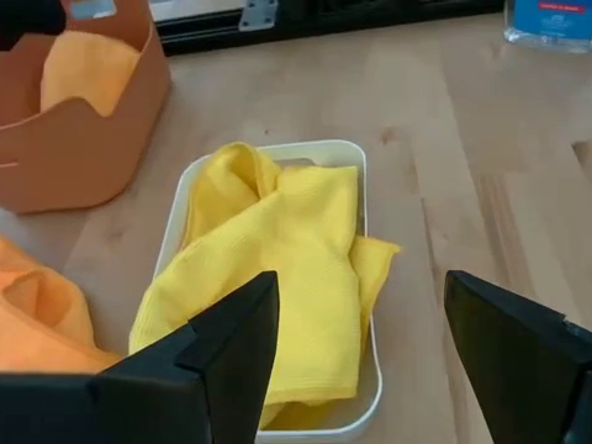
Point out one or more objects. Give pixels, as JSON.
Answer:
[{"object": "yellow towel", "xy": [283, 270]}]

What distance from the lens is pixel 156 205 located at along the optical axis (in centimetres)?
40.7

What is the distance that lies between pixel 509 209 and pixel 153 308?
27.9 centimetres

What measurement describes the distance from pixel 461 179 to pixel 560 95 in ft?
0.509

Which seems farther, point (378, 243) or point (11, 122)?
point (11, 122)

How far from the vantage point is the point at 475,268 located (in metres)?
0.294

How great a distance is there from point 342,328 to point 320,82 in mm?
352

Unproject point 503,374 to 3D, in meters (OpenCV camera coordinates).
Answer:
(0.040, 0.030, 0.074)

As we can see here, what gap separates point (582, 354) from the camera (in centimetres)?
5.9

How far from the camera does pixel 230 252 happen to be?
0.250 meters

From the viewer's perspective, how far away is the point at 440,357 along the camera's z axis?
261mm

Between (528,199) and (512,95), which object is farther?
(512,95)

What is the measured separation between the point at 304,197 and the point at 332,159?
45 millimetres

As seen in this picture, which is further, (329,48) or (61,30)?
(329,48)

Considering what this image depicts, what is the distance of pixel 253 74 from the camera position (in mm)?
519

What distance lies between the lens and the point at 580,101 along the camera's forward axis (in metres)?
0.376

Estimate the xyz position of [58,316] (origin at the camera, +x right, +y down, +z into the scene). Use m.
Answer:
(-0.186, 0.074, 0.325)

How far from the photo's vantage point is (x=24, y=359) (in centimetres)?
26.8
